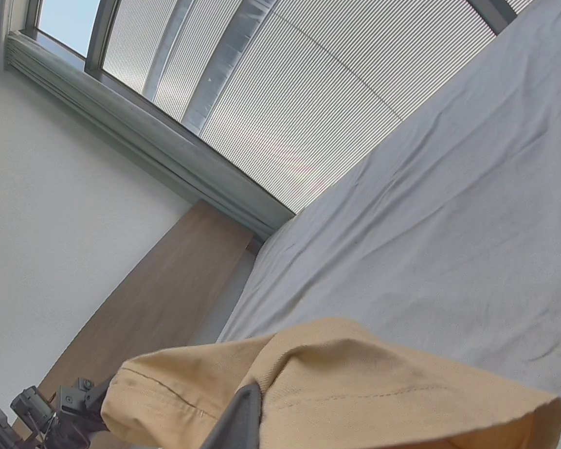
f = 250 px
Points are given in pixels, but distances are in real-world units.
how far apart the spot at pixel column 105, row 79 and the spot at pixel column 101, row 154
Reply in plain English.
Close to 52.5 cm.
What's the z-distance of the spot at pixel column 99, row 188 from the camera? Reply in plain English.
Depth: 119.1 cm.
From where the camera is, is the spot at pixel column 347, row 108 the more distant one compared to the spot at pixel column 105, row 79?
No
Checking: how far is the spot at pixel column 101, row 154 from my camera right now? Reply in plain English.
Its depth is about 132.4 cm.
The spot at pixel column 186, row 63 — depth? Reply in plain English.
About 117.9 cm.
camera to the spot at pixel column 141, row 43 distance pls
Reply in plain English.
About 116.1 cm.
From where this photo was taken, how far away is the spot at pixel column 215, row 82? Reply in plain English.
120.5 cm.
